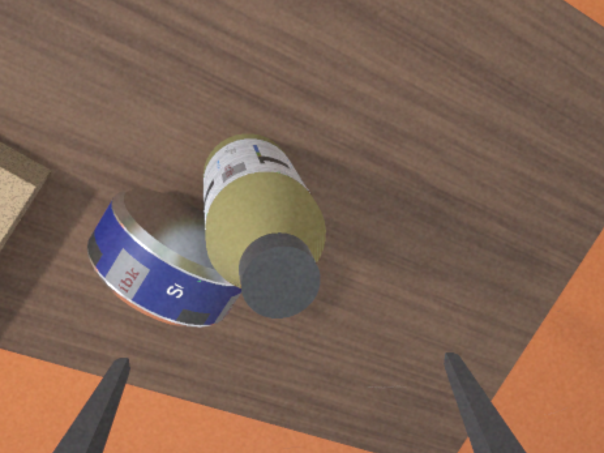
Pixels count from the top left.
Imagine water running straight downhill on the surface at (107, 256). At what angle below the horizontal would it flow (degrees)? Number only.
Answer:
49
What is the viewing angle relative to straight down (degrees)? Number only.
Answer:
25
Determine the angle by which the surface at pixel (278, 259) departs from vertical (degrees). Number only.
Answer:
90
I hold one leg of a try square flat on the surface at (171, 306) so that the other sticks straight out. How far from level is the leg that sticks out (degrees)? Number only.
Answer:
84
